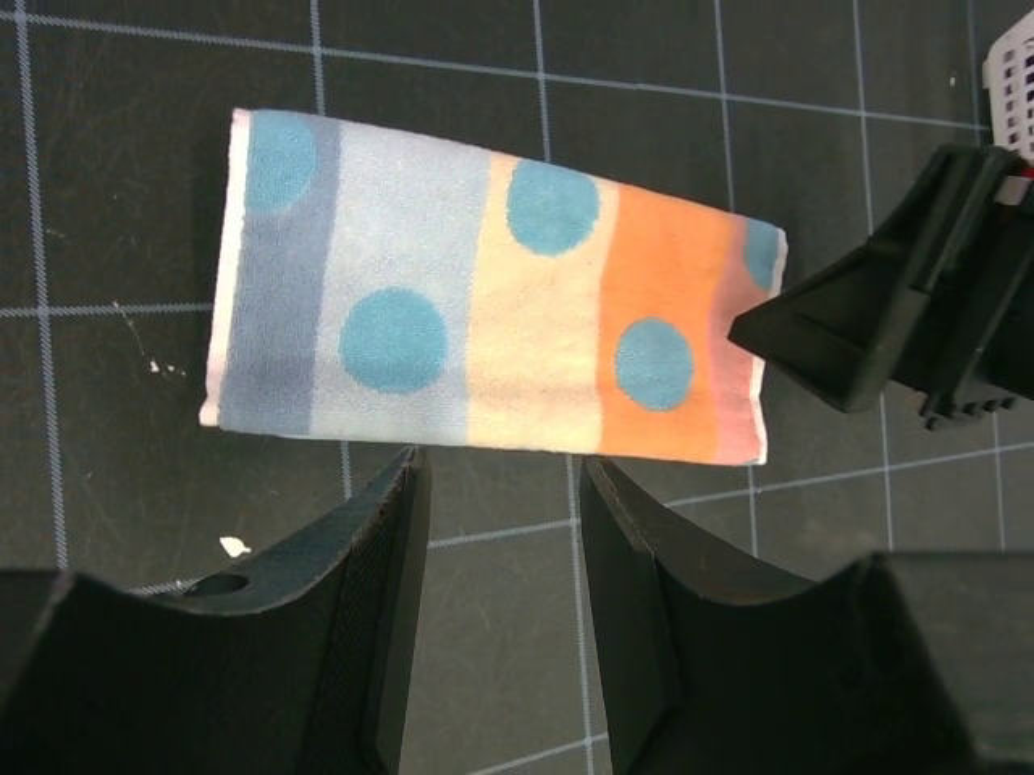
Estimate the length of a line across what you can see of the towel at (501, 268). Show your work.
Real span ≈ 12.3 cm
Edge pixels: (482, 446), (513, 157)
Apparent span = √((513 - 482)² + (446 - 157)²) = 291 px
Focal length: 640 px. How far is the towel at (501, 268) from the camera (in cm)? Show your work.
Depth = focal length × real span / apparent span = 640 × 12.3 / 291 = 27.1 cm
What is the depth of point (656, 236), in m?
0.296
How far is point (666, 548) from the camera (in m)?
0.088
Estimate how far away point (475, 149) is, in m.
0.265
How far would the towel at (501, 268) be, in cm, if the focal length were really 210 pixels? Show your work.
Depth = focal length × real span / apparent span = 210 × 12.3 / 291 = 8.9 cm
